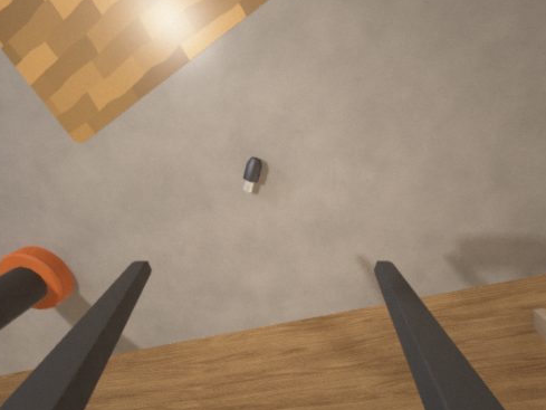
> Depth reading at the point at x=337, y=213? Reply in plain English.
Relative to the camera, the point at x=337, y=213 sits at a depth of 27.2 centimeters.
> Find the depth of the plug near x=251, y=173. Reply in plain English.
The plug near x=251, y=173 appears at a camera distance of 25.1 centimeters.
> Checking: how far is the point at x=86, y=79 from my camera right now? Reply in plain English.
The camera sees the point at x=86, y=79 at a depth of 25.4 centimeters.
